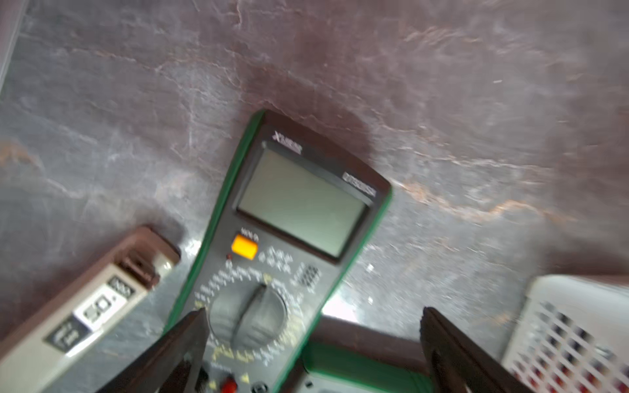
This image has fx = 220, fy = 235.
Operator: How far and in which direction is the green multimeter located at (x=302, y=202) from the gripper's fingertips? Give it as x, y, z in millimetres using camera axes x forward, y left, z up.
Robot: (29, 6, 47)
